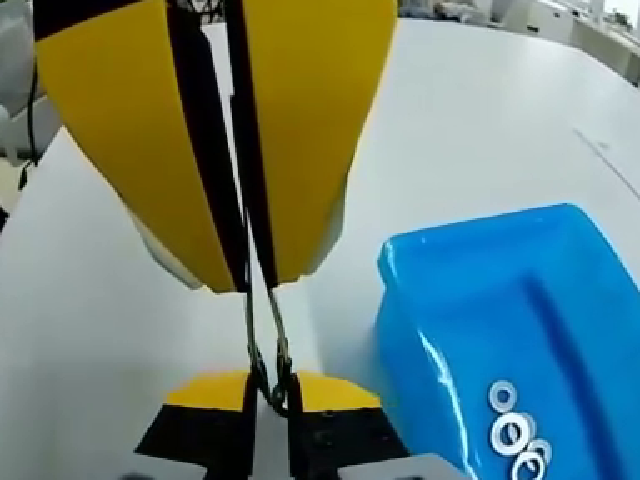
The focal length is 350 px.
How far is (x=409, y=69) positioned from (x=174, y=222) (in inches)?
16.66

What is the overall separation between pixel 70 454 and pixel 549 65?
2.607ft

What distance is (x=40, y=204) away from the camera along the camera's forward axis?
208mm

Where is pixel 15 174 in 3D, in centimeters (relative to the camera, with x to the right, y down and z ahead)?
(-120.8, -24.5, 100.4)

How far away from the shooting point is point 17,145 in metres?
0.797

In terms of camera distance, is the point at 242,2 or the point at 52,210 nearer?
the point at 242,2

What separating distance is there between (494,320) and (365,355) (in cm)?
7.0

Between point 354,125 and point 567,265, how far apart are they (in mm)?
172

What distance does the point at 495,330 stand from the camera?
15.9 cm

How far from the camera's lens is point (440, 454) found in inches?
3.79

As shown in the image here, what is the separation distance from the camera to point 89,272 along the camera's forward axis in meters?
0.172

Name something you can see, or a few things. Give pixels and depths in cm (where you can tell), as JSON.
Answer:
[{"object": "blue container", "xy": [574, 290], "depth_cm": 15.1}, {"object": "thin tweezers", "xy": [252, 344]}]

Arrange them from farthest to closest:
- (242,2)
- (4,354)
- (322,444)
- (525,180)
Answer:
(525,180) → (4,354) → (322,444) → (242,2)

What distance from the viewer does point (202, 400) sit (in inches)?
3.29

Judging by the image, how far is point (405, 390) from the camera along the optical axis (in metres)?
0.127

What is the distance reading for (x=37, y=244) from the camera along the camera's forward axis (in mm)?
181

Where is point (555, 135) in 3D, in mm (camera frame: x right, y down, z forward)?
(260, -105, 308)

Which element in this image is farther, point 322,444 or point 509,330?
point 509,330
